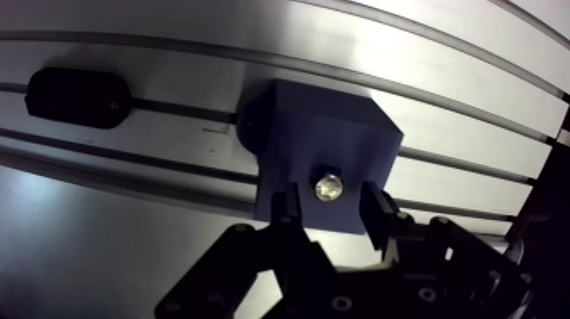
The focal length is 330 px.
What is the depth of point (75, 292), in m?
0.338
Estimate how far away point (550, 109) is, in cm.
23.2
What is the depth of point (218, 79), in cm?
23.1
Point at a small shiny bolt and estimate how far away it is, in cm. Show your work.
Location: (329, 184)
Edge pixels: (319, 198), (339, 178)
Size in the image = √((339 - 319)² + (198 - 178)²) = 28 px
Actual size ≈ 1.6 cm
Distance from the camera = focal length · actual size / size in the image = 330 · 1.6 / 28 = 18.9 cm
